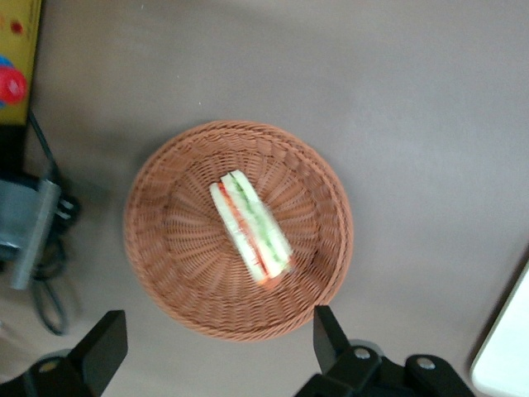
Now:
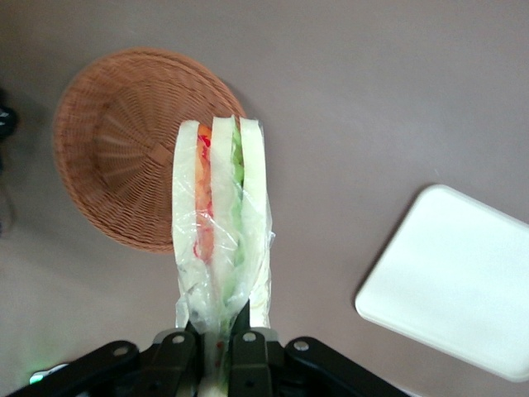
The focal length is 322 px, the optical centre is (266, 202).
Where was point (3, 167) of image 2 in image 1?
[67, 259]
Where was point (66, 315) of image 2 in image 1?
out of view
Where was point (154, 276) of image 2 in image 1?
[234, 362]
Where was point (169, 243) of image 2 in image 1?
[253, 329]
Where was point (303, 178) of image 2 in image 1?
[398, 238]
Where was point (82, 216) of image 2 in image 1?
[151, 303]
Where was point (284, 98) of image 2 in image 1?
[370, 153]
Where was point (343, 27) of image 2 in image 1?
[431, 71]
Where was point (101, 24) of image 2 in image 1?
[166, 100]
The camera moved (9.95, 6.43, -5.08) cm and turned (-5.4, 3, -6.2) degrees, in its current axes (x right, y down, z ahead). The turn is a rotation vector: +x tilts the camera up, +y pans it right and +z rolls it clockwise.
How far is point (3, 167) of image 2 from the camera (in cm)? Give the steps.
Same point in image 1: (67, 259)
Lens distortion: small
With the camera's turn undone = (67, 259) rotated by (5.4, -3, 6.2) degrees = (41, 206)
Parallax in y = 206 - 167 = 39 px
Pixels from centre = 206 - 202 = 4 px
Depth = (focal length · move down - pixels from centre · move ahead) / parallax = (322 · 6.43 - 4 · (-5.08)) / 39 = (2070.46 - (-20.32)) / 39 = 2090.78 / 39 = 53.6 cm
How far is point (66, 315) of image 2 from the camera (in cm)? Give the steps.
Same point in image 1: out of view, so can't triangulate
Depth ≈ 61.0 cm
